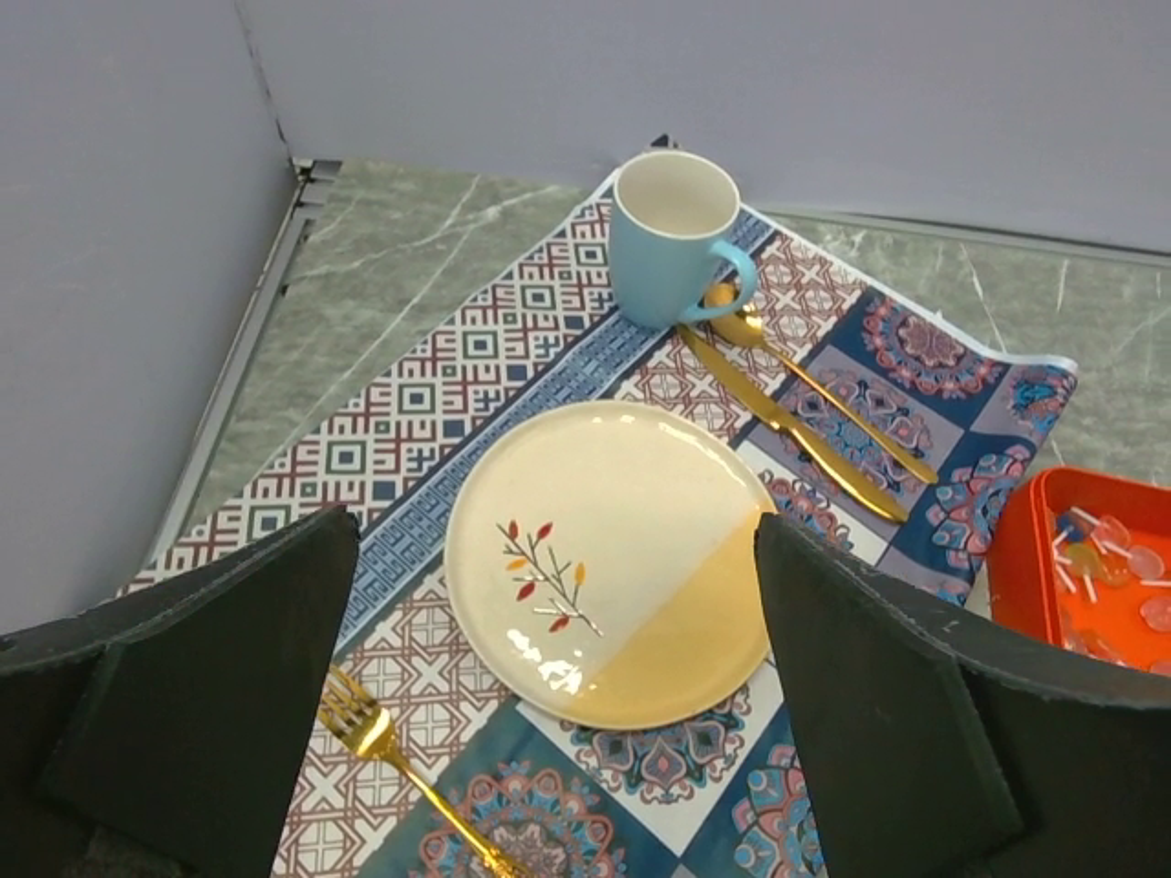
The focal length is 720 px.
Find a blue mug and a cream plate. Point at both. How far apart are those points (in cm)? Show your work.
Blue mug: at (677, 202), depth ≈ 49.1 cm
Cream plate: at (599, 556), depth ≈ 43.6 cm
Offset across the image ≈ 24.1 cm
Depth offset = 49.1 - 43.6 = 5.5 cm
Total distance = sqrt(offset across the image^2 + depth offset^2) = sqrt(24.1^2 + 5.5^2) = 24.7 cm
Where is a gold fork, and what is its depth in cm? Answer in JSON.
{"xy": [352, 714], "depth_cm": 38.7}
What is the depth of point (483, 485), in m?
0.45
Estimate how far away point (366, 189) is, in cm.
58.6
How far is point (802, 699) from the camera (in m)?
0.12
